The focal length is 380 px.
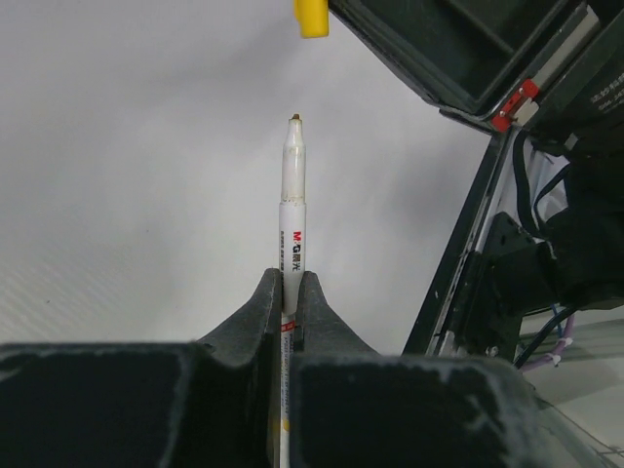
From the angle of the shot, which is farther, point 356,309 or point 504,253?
point 504,253

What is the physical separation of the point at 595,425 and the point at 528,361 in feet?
2.466

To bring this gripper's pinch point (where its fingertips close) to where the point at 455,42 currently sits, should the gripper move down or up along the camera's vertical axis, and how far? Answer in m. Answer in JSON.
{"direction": "up", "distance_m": 0.093}

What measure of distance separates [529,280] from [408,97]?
0.879ft

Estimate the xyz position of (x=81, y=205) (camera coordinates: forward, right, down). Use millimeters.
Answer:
(259, -157, -22)

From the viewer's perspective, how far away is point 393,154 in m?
0.435

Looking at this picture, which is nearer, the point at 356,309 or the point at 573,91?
the point at 573,91

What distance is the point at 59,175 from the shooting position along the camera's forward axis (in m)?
0.260

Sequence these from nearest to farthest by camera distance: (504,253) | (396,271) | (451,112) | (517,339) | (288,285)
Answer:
(288,285) → (451,112) → (396,271) → (517,339) → (504,253)

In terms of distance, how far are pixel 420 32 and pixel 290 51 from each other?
1.023 feet

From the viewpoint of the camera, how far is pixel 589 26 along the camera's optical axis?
0.442 feet

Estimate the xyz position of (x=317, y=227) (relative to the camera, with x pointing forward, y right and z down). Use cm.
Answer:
(34.6, 0.6, -0.8)

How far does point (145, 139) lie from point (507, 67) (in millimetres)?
259

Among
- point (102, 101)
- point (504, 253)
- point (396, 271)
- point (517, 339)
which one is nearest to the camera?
point (102, 101)

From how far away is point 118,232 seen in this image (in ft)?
0.867

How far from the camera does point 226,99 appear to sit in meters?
0.352

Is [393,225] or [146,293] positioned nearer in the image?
[146,293]

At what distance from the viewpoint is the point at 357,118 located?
429 millimetres

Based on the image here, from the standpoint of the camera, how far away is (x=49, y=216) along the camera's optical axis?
24.8cm

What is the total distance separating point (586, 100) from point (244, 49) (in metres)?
0.322

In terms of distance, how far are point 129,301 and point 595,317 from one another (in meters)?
0.931

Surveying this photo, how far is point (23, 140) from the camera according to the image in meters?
0.257

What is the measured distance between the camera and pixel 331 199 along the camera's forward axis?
36.6 centimetres

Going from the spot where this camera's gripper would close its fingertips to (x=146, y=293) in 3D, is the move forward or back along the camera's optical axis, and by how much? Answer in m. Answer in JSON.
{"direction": "forward", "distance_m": 0.109}

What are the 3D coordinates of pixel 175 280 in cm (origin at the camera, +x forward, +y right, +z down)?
(27.0, -9.6, 3.1)

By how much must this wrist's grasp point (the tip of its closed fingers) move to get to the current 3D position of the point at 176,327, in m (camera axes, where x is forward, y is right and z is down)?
(0.110, -0.092, 0.043)

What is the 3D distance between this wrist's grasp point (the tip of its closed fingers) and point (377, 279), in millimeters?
217
